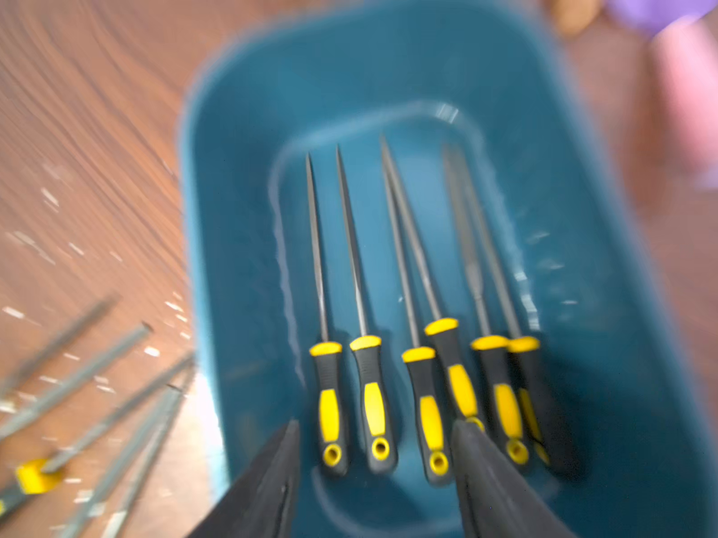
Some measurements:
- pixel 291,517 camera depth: 8.6 centimeters
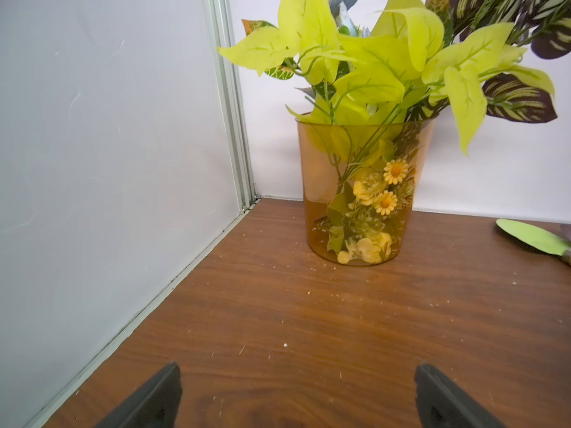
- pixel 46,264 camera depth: 23.1 centimeters
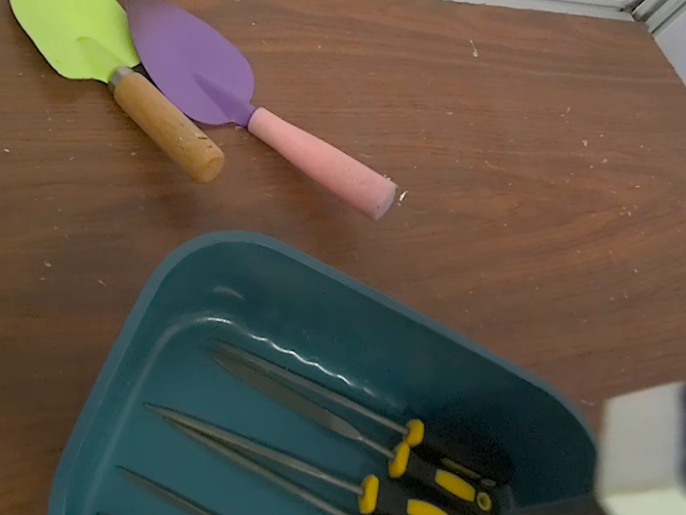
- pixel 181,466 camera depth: 28.7 centimeters
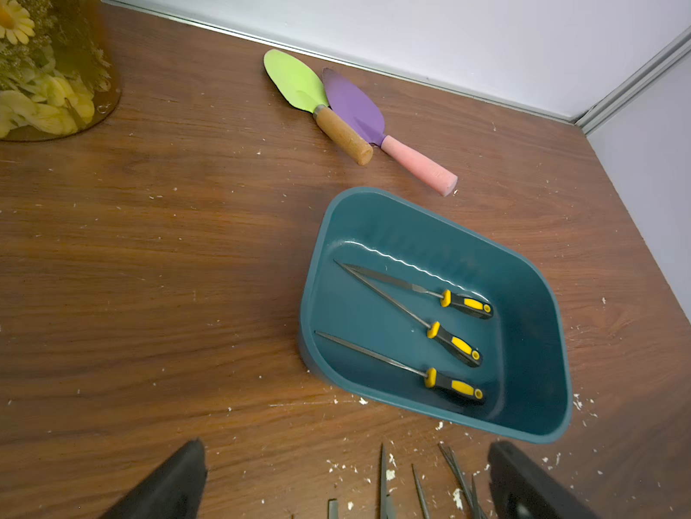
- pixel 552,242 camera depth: 45.8 centimeters
